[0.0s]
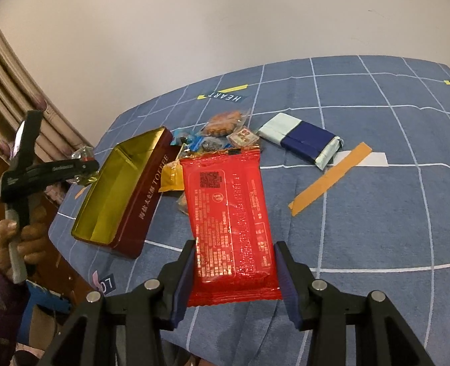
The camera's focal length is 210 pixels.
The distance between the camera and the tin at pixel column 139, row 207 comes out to 283mm.
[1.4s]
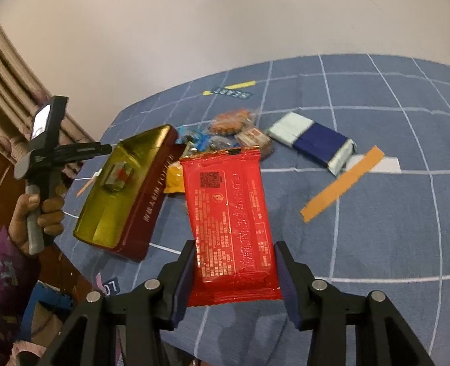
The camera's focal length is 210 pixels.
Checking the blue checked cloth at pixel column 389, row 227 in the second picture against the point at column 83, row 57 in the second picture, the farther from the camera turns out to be the point at column 83, row 57 in the second picture.
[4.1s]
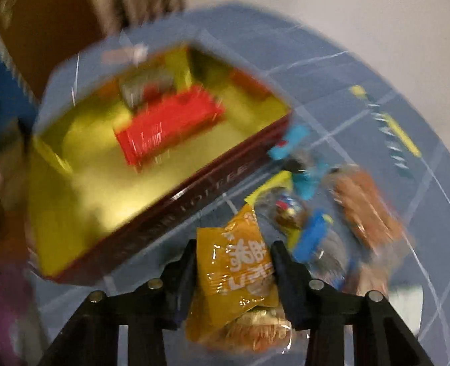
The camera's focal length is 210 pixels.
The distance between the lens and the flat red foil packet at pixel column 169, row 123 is 190mm.
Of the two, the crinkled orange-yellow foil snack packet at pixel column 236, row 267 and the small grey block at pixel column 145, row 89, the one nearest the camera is the crinkled orange-yellow foil snack packet.
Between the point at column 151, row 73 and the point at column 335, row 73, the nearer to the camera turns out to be the point at column 151, row 73.
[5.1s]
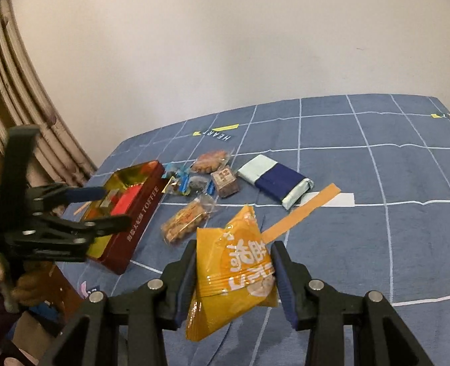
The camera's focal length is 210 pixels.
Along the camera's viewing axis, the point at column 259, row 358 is 138mm out.
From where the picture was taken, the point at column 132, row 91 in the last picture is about 658mm away.
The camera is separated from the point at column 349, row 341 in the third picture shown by 104mm.
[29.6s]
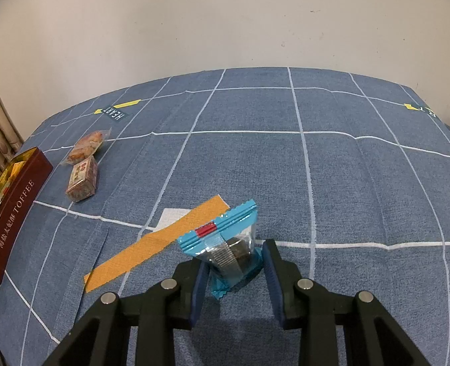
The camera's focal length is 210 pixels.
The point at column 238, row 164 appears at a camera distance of 184mm.
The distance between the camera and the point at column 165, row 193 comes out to 175mm.
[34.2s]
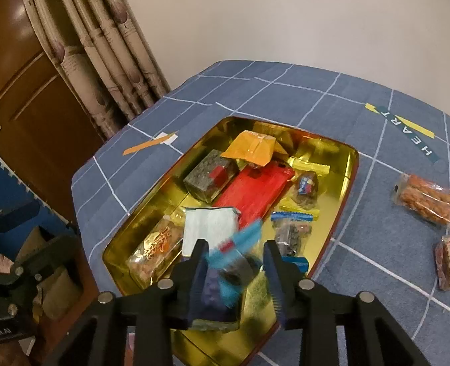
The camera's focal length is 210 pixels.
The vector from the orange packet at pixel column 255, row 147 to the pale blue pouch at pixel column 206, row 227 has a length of 101mm.
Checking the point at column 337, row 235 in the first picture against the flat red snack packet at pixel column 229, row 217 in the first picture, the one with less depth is the flat red snack packet at pixel column 229, row 217 in the first picture.
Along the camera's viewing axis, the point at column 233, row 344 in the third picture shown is 102mm out.
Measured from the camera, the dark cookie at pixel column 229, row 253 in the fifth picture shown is 93mm away.
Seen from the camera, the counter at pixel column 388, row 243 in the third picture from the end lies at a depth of 163mm.
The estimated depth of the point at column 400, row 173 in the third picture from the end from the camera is 213mm.
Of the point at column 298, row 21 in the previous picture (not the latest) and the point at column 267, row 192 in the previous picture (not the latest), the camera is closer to the point at column 267, row 192 in the previous picture (not the latest).
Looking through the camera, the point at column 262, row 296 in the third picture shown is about 91mm away.
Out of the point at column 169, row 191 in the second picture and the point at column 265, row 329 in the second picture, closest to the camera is the point at column 265, row 329 in the second picture.
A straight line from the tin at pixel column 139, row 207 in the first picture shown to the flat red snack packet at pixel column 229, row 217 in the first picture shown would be 204mm long.
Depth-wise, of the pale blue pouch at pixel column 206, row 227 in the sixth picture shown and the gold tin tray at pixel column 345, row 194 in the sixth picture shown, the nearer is the gold tin tray.
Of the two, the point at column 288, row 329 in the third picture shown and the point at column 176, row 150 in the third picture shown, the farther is the point at column 176, row 150 in the third picture shown.
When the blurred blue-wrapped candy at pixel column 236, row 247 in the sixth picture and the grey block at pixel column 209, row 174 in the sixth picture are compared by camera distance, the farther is the grey block.
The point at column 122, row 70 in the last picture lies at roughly 813mm from the camera.
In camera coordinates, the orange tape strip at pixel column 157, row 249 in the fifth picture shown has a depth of 139mm.
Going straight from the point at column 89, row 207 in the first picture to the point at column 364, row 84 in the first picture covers 595mm.
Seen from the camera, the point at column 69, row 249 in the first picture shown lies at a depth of 373mm.
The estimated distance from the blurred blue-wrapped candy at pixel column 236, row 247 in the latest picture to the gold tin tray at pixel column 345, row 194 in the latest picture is 98mm.
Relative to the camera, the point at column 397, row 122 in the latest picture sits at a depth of 232mm.
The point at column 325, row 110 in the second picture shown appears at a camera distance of 279mm.
